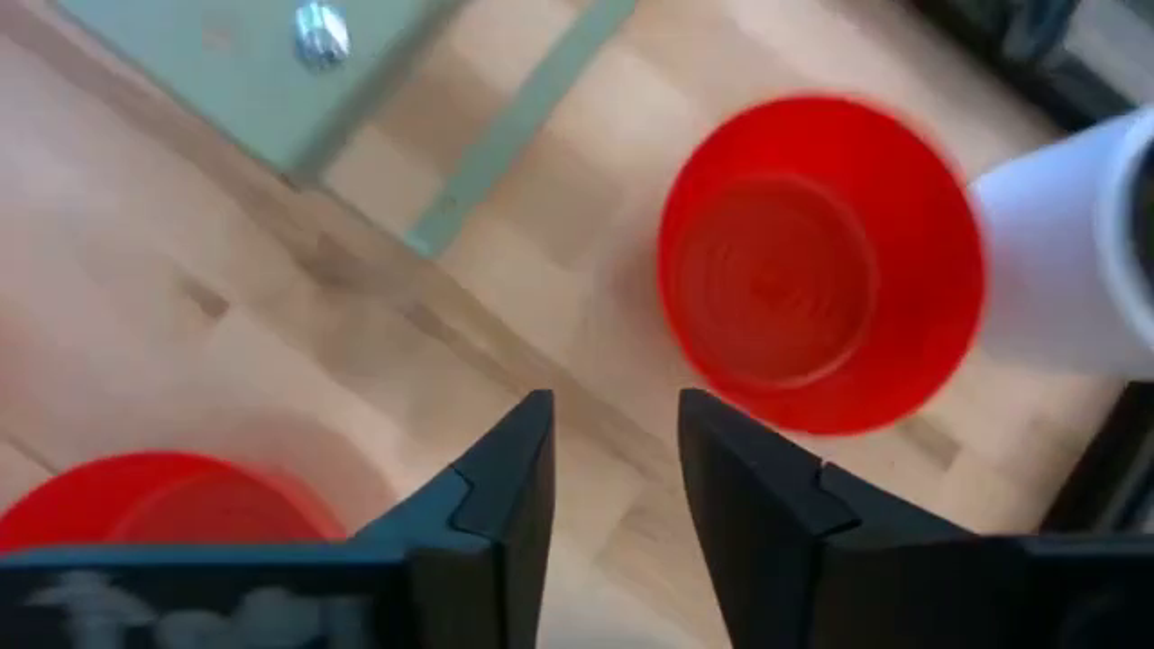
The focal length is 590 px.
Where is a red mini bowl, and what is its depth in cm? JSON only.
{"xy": [823, 260], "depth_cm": 24.9}
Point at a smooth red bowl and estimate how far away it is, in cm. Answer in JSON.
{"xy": [183, 498], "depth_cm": 21.6}
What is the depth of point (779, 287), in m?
0.248
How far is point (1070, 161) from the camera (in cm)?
21.2
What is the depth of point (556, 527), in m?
0.235
